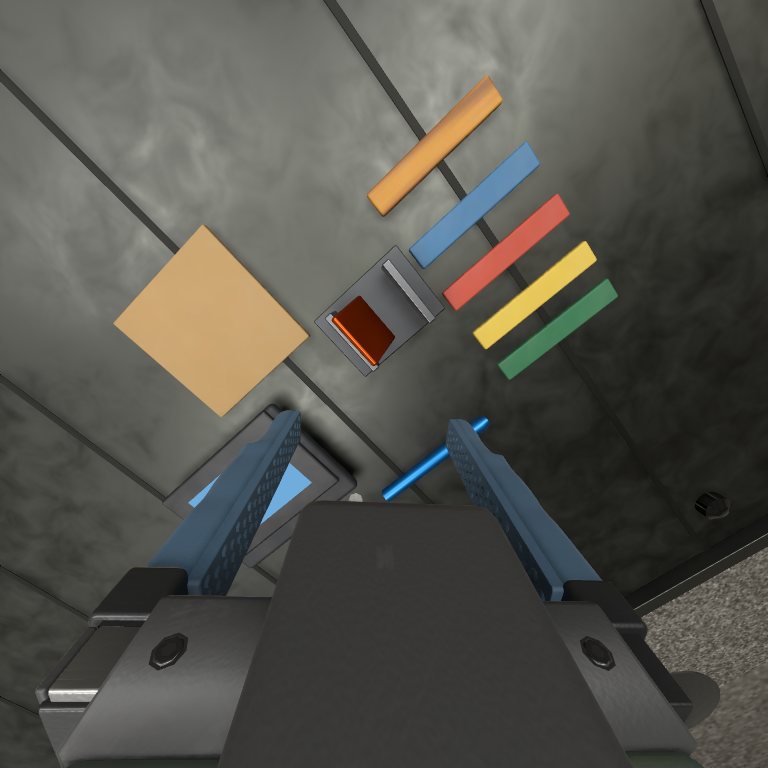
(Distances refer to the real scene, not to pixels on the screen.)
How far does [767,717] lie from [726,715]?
1.087 feet

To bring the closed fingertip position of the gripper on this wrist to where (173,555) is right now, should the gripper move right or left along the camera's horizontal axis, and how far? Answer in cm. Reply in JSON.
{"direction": "left", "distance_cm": 4.5}

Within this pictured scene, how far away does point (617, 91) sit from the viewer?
1.134 feet

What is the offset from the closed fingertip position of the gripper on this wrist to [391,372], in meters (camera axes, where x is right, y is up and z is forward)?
(0.016, 0.042, 0.268)

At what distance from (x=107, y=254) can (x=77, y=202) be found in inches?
2.38

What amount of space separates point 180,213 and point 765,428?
916 millimetres

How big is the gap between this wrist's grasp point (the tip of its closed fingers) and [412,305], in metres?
0.23

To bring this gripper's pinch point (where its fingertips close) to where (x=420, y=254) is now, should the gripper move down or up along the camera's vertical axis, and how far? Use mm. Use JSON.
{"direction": "up", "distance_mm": 189}

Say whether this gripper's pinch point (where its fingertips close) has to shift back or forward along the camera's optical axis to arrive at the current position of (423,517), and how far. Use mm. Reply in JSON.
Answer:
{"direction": "back", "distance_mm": 122}

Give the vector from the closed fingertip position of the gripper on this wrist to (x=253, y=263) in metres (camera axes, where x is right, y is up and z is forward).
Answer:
(-0.162, 0.179, 0.218)

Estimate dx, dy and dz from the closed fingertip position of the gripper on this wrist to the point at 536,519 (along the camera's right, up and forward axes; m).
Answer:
(0.052, -0.017, -0.074)

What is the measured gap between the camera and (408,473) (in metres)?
0.47

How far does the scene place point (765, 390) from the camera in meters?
0.47

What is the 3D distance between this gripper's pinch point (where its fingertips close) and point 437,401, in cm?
29.7

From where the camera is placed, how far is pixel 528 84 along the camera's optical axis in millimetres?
341

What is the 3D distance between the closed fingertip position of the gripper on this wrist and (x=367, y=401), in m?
0.28

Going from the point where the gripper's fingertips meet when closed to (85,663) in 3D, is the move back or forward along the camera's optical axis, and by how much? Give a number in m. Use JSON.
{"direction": "back", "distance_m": 0.117}

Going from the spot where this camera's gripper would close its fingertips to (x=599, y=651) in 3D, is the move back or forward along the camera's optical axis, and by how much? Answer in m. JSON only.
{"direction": "back", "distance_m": 0.118}

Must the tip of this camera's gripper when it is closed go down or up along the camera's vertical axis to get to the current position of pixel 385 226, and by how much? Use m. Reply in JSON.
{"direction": "up", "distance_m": 0.223}

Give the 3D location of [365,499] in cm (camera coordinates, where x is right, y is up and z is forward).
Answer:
(-3.1, -19.1, 49.8)
